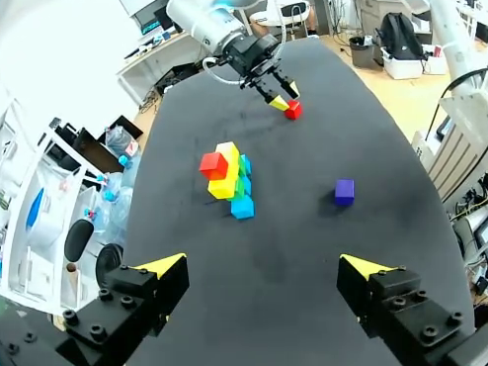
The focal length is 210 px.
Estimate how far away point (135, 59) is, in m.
2.000
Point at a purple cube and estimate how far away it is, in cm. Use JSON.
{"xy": [345, 187], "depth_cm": 30.8}
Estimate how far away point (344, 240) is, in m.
0.295
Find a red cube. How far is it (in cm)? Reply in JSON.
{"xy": [213, 166], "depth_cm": 29.1}
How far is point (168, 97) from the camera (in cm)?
75.1
